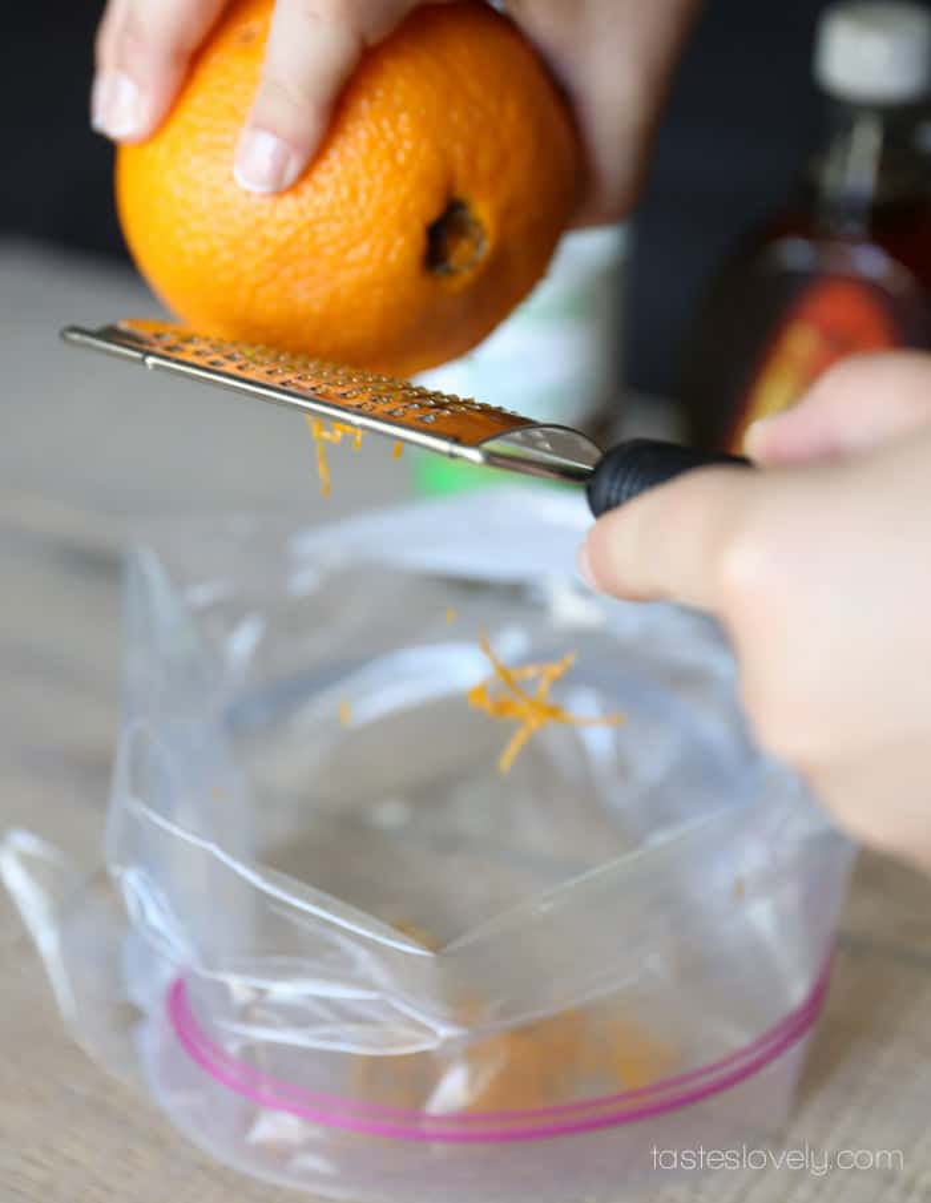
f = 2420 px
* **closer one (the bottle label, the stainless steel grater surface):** stainless steel grater surface
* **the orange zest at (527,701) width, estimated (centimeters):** 2.4
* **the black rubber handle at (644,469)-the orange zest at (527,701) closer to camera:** black rubber handle
